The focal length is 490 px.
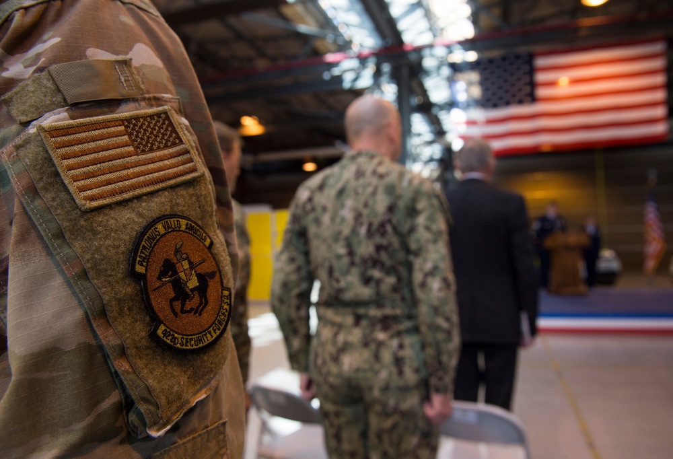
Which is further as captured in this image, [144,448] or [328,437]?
[328,437]

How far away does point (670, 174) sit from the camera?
13.3 meters

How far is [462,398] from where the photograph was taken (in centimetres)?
259

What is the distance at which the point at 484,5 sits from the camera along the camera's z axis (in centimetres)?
837

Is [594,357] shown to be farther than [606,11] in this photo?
No

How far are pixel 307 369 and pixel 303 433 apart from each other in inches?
19.4

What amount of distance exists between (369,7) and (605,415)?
17.0ft

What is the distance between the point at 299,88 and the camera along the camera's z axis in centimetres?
856

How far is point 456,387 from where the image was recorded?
8.50ft

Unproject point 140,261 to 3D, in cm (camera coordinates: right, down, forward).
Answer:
(-21, 3, 51)

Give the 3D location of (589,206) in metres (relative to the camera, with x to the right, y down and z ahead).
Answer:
(7.17, -0.64, 13.78)

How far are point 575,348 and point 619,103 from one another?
3.06 m

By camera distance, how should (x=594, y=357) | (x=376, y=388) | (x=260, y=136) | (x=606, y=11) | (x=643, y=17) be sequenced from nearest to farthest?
1. (x=376, y=388)
2. (x=594, y=357)
3. (x=643, y=17)
4. (x=606, y=11)
5. (x=260, y=136)

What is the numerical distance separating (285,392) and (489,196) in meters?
1.43

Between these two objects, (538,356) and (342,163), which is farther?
(538,356)

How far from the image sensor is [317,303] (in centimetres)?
168

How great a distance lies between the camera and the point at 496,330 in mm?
2436

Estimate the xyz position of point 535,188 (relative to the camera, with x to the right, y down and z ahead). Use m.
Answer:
(5.73, -1.17, 14.03)

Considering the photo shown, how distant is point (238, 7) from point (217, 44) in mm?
3830

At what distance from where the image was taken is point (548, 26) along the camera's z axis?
6305 millimetres

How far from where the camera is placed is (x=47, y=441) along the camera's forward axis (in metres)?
0.50

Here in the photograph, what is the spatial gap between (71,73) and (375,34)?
23.1ft

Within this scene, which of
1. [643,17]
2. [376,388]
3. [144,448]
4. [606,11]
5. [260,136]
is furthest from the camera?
[260,136]
